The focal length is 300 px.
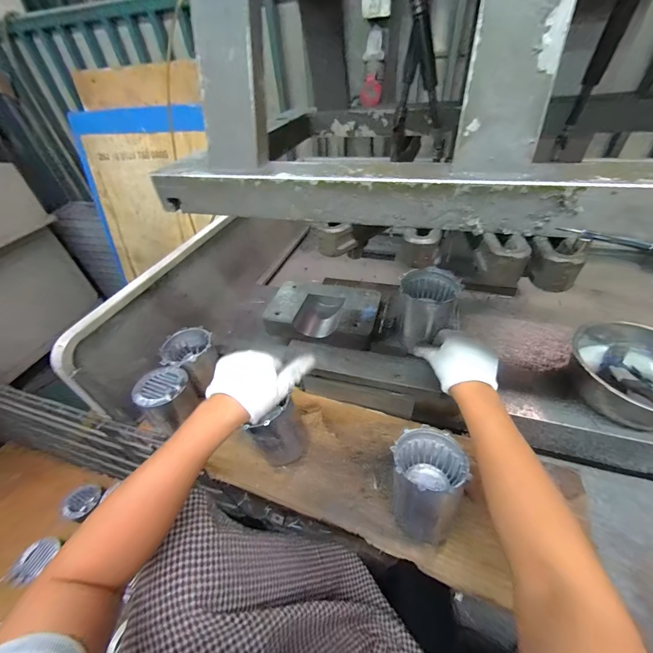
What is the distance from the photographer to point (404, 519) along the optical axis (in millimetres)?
413

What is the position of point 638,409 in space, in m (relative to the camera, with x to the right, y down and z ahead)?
(0.451, 0.120, 0.440)

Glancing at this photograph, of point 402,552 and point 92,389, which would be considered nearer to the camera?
point 402,552

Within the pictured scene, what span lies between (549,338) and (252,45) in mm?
678

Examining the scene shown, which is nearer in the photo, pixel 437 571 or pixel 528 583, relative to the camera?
pixel 528 583

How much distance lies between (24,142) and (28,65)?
472 millimetres

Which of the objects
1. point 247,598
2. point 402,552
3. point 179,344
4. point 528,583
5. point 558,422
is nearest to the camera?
point 528,583

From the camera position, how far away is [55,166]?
1.926 m

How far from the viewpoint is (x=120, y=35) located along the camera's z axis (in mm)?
1278

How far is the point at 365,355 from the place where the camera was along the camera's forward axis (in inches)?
21.32

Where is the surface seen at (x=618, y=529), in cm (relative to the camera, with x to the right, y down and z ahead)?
(40.2, 27.9, 41.9)

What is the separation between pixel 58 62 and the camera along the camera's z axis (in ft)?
4.830

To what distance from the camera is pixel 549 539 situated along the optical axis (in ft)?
0.868

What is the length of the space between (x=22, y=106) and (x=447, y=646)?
2.771 m

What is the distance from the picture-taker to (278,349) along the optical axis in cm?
61.4

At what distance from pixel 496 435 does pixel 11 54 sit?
246.6cm

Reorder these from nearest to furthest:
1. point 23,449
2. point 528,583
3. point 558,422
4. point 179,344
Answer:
point 528,583 < point 558,422 < point 179,344 < point 23,449

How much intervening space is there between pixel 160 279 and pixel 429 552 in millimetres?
650

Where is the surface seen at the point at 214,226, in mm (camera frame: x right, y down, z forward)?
(-268, -238, 725)

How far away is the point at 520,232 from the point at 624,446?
47.1 cm

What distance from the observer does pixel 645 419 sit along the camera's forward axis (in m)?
0.438

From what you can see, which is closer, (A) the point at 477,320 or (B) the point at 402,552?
(B) the point at 402,552

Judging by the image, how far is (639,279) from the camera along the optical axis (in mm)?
866
